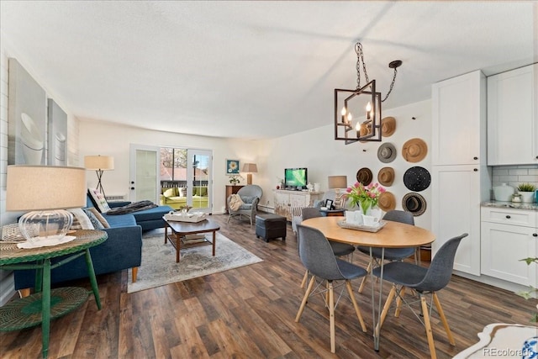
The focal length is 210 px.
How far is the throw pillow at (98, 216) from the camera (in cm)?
286.6
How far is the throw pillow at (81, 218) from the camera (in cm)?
223.2
